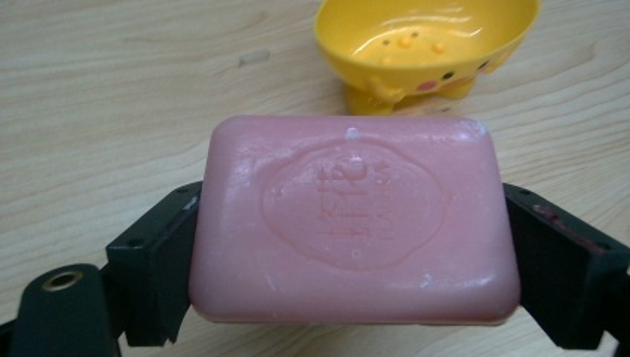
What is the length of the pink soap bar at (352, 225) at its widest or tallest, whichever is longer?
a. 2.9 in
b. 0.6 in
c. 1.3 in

a.

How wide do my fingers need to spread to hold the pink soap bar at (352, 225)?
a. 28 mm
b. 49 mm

b.

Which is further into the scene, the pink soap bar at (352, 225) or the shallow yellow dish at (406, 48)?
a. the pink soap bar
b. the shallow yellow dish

b.

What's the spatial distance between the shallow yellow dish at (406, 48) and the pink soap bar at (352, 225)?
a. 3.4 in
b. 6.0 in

b.

